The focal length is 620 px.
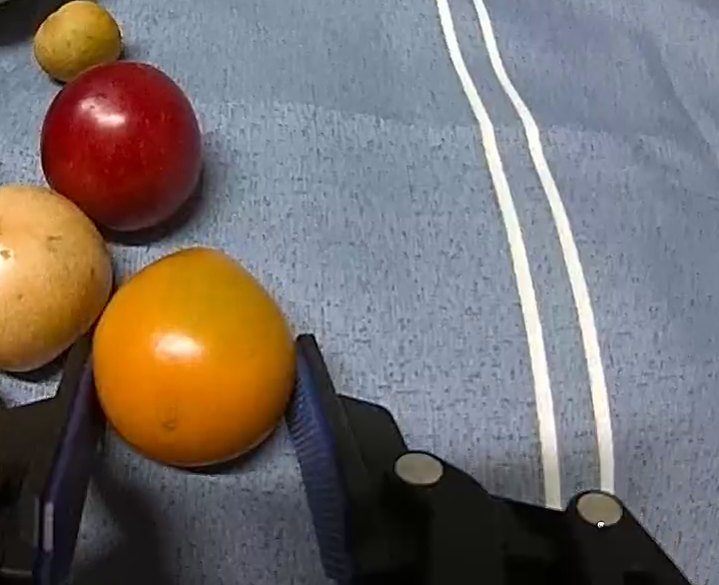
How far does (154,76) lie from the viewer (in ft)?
0.417

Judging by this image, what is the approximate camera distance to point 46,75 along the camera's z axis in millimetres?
165

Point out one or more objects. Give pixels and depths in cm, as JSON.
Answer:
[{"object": "orange tomato", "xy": [193, 358], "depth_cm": 9.6}]

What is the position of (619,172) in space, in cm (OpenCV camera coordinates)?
(7.6, -3.1, 16.4)

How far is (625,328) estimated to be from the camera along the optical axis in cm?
14.0

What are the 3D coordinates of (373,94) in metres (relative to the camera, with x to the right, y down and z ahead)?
(0.005, -0.056, 0.172)

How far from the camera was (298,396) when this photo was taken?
112mm

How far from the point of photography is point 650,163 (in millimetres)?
167

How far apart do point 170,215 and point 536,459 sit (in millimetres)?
103

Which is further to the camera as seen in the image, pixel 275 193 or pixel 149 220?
pixel 275 193

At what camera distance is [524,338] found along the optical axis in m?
0.138

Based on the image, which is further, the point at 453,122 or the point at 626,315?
the point at 453,122

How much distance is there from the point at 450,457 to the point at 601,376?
0.041m

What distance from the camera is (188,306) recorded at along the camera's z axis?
0.327 ft

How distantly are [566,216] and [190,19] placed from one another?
0.130 m

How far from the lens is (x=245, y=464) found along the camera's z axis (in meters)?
0.121

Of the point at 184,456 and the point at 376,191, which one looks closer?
the point at 184,456

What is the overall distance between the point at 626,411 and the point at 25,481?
0.396ft
